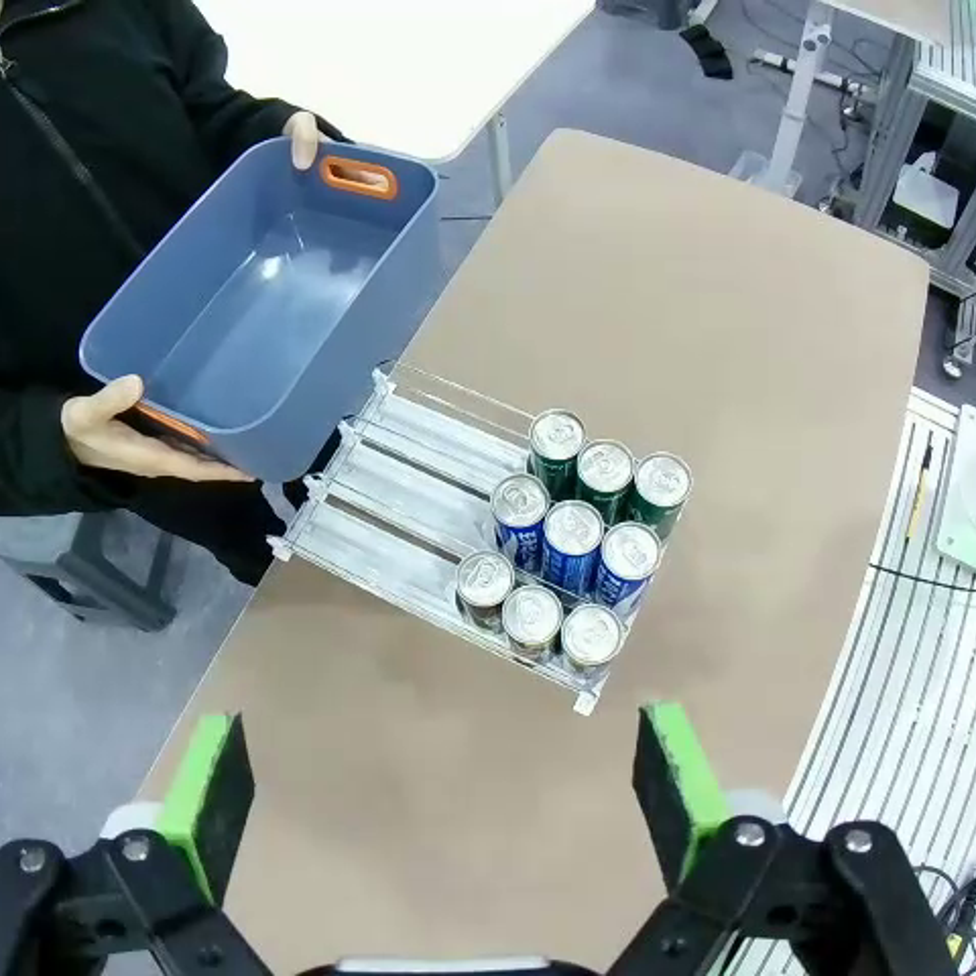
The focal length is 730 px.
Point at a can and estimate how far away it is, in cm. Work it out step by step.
Pixel: (574, 527)
Edge pixels: (546, 546), (599, 548)
Apparent span = √((599 - 546)² + (548 - 546)²) = 53 px
True span ≈ 4.5 cm
Distance from the camera = focal length × true span / apparent span = 730 × 4.5 / 53 = 62.0 cm
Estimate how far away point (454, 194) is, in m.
2.181
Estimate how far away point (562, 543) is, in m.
0.612
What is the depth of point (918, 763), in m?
0.726
